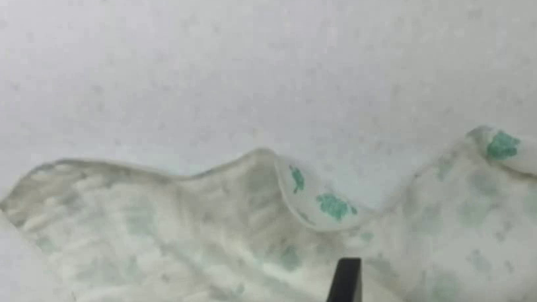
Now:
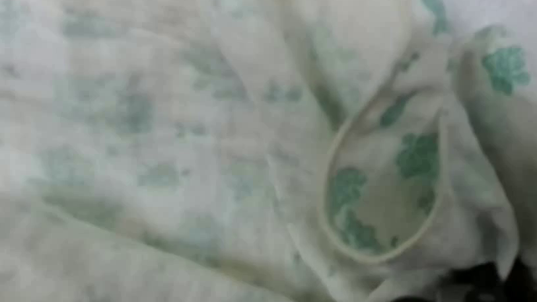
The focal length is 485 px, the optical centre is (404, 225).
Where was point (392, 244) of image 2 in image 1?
out of view
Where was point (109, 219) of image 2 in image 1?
out of view
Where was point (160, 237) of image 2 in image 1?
out of view
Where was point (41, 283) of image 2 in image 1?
out of view
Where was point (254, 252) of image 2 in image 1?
out of view
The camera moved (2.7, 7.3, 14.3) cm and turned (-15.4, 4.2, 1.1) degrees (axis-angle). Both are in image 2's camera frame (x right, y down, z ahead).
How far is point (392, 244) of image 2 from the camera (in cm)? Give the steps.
In image 1: out of view, so can't triangulate
Depth ≈ 14.6 cm
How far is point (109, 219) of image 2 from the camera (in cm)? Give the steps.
In image 1: out of view, so can't triangulate
Depth ≈ 16.3 cm
